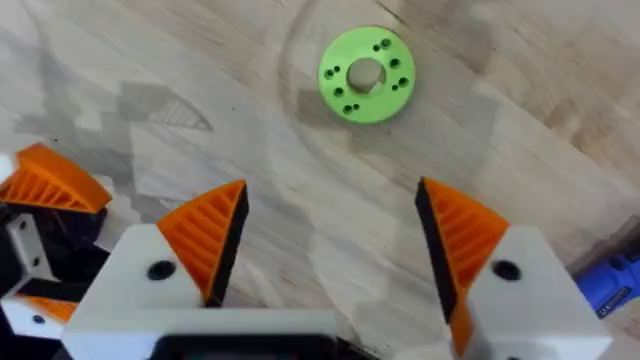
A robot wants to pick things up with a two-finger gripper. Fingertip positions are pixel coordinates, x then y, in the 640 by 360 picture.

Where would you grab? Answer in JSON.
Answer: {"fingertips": [[312, 73], [396, 23]]}

